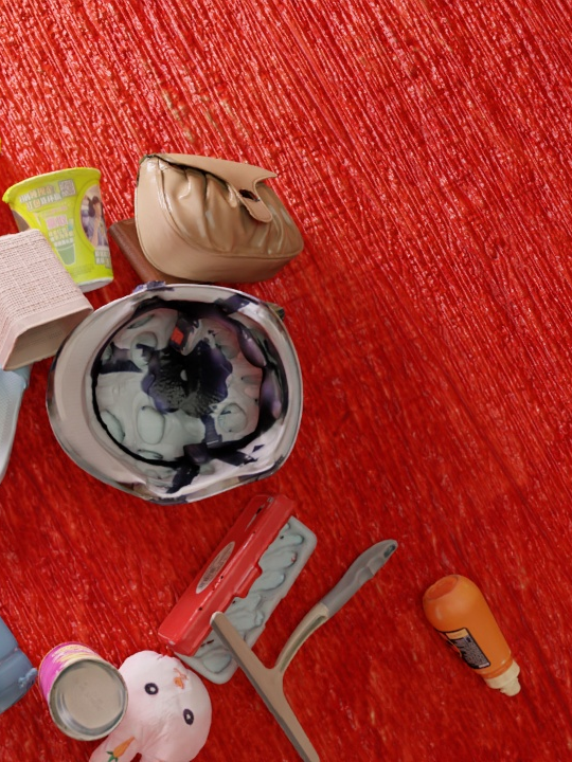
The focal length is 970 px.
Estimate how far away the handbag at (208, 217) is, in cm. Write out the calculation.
Opposite edges: (135, 228), (299, 229)
Real size across the line of sight: about 18.2 cm
Size in pixels = sqrt((299 - 135)^2 + (229 - 228)^2) = 164 px
Depth = focal length * real size / size in pixels = 970 * 18.2 / 164 = 107.6 cm
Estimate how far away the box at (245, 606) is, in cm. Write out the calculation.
Opposite edges: (290, 501), (177, 656)
Real size across the line of sight: about 20.6 cm
Size in pixels = sqrt((290 - 177)^2 + (656 - 501)^2) = 192 px
Depth = focal length * real size / size in pixels = 970 * 20.6 / 192 = 104.1 cm
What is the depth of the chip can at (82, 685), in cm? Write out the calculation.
Opposite edges: (81, 644), (81, 740)
Real size across the line of sight: about 9.2 cm
Size in pixels = 740 - 644 = 96 px
Depth = focal length * real size / size in pixels = 970 * 9.2 / 96 = 93.0 cm
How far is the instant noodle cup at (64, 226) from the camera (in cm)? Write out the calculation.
Opposite edges: (67, 168), (83, 291)
Real size across the line of sight: about 13.7 cm
Size in pixels = sqrt((83 - 67)^2 + (291 - 168)^2) = 124 px
Depth = focal length * real size / size in pixels = 970 * 13.7 / 124 = 107.2 cm
